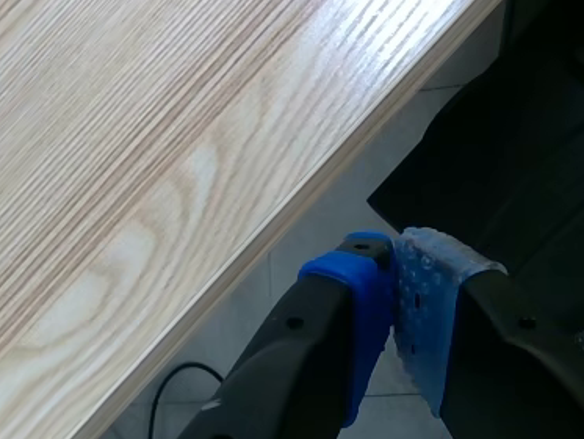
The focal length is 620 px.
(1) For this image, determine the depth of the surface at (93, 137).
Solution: 0.210 meters
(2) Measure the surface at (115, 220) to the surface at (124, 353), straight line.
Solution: 0.042 meters
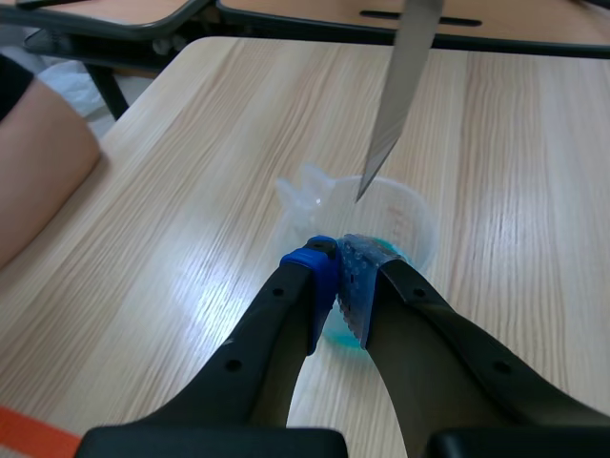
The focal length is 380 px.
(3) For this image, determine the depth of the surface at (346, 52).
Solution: 0.511 meters
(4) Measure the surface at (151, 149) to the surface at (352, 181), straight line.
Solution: 0.281 meters
